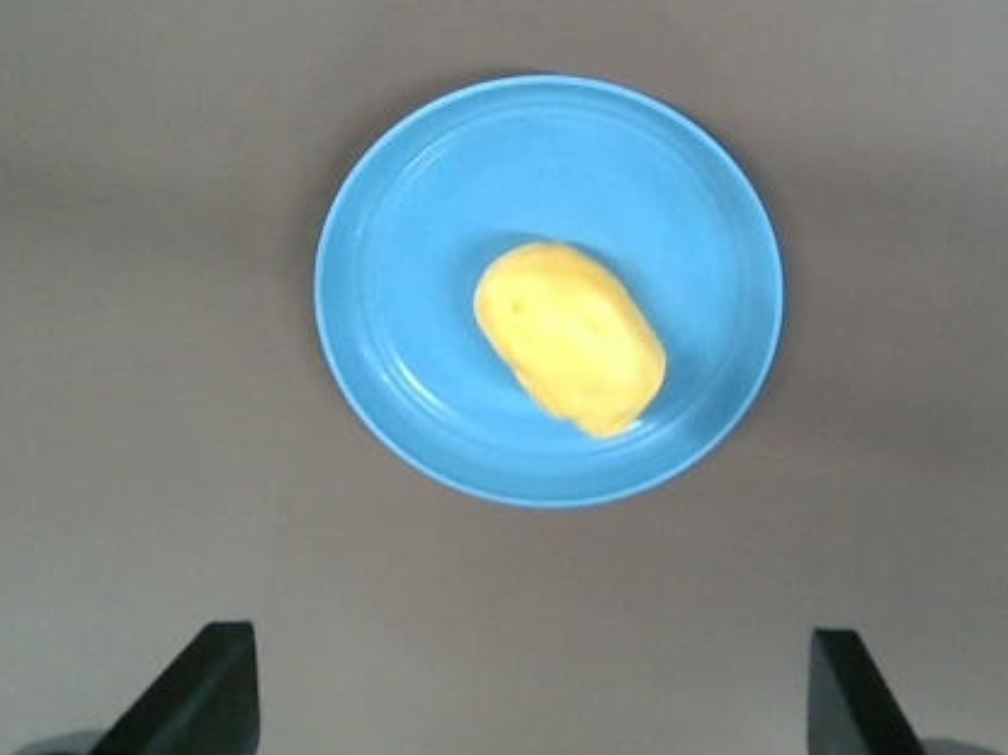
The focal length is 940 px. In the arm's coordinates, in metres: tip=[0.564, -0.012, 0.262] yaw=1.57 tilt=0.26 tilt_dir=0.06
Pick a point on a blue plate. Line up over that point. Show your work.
Blue plate: at (406, 241)
Spot straight below the gripper: (559, 228)
Error right in the picture ≈ -0.066 m
Error up in the picture ≈ -0.005 m
Picture right, in the arm's axes = (cos(yaw), sin(yaw)) = (cos(1.57), sin(1.57)) = (0.001, 1.000)
Picture up, in the arm's axes = (-sin(yaw), cos(yaw)) = (-1.000, 0.001)
Move = error right * picture right + error up * picture up = -0.066 * (0.001, 1.000) + (-0.005) * (-1.000, 0.001) = (0.005, -0.066) m
Target = tip + move = (0.564, -0.012) + (0.005, -0.066) = (0.569, -0.078) m
Length of the move = sqrt(0.005^2 + (-0.066)^2) = 0.066 m
Already lined up (within 0.02 m)? 0.066 >= 0.02, so no
